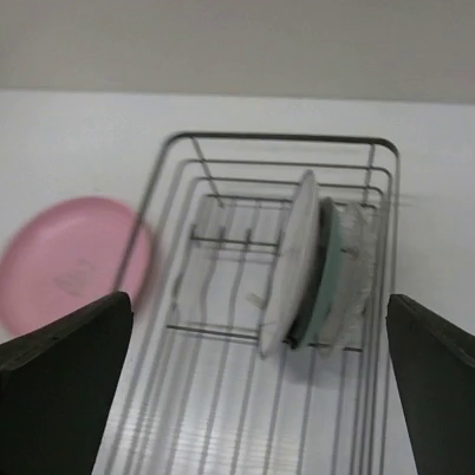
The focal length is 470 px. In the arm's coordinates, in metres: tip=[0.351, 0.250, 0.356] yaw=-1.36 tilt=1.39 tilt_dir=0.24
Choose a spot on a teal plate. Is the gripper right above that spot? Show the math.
Teal plate: at (324, 284)
Where the gripper would land: (335, 439)
Error right in the picture ≈ 0.008 m (measured in the arm's xy plane; from this camera angle, the point appears left of the landing spot)
Error up in the picture ≈ 0.100 m
Picture right, in the arm's axes = (cos(yaw), sin(yaw)) = (cos(-1.36), sin(-1.36)) = (0.209, -0.978)
Picture up, in the arm's axes = (-sin(yaw), cos(yaw)) = (0.978, 0.209)
Move = error right × picture right + error up × picture up = 0.008 × (0.209, -0.978) + 0.100 × (0.978, 0.209) = (0.099, 0.013) m
Target = tip + move = (0.351, 0.250) + (0.099, 0.013) = (0.450, 0.263) m
Length of the move = √(0.099² + 0.013²) = 0.100 m
Lined up (within 0.02 m)? 0.100 ≥ 0.02, so no
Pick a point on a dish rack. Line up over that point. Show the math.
Dish rack: at (226, 437)
Where the gripper would land: (335, 439)
Error right in the picture ≈ -0.105 m
Error up in the picture ≈ 0.004 m
Picture right, in the arm's axes = (cos(yaw), sin(yaw)) = (cos(-1.36), sin(-1.36)) = (0.209, -0.978)
Picture up, in the arm's axes = (-sin(yaw), cos(yaw)) = (0.978, 0.209)
Move = error right × picture right + error up × picture up = -0.105 × (0.209, -0.978) + 0.004 × (0.978, 0.209) = (-0.018, 0.104) m
Target = tip + move = (0.351, 0.250) + (-0.018, 0.104) = (0.333, 0.354) m
Length of the move = √((-0.018)² + 0.104²) = 0.106 m
Lined up before the move (within 0.02 m)? 0.106 ≥ 0.02, so no
